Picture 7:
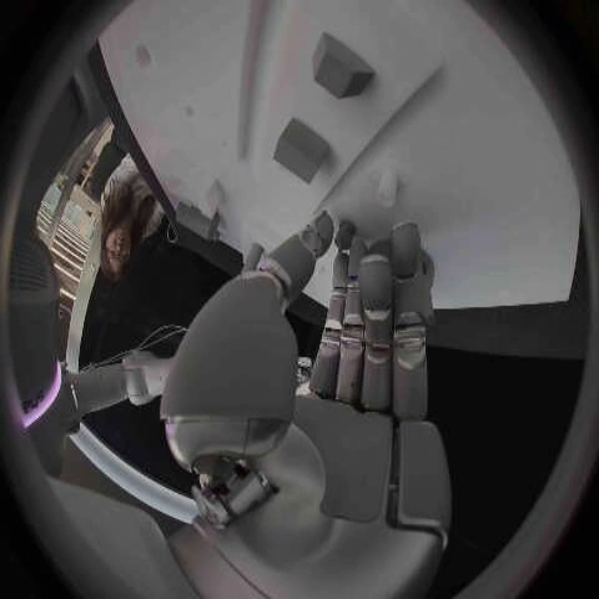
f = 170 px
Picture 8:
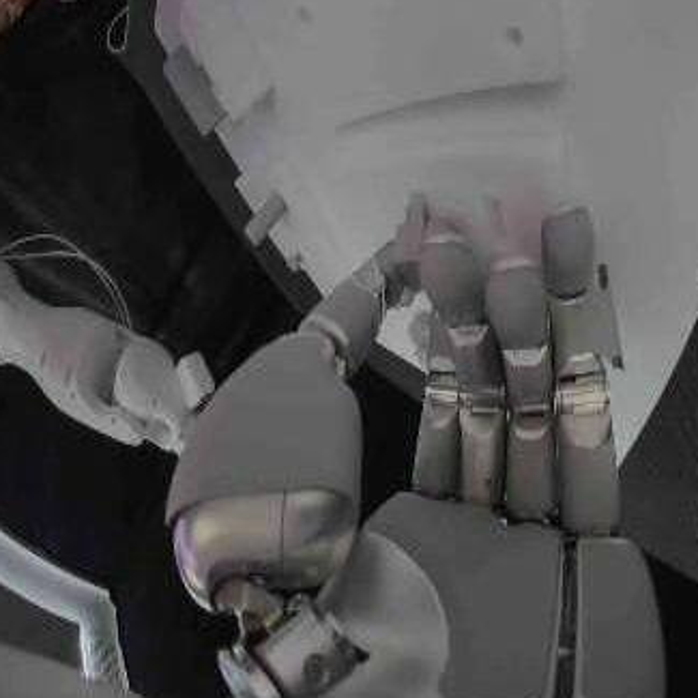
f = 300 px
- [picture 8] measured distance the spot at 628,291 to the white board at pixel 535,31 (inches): 3.1
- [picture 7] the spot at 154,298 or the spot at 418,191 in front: spot at 418,191
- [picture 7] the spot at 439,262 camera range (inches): 4.3
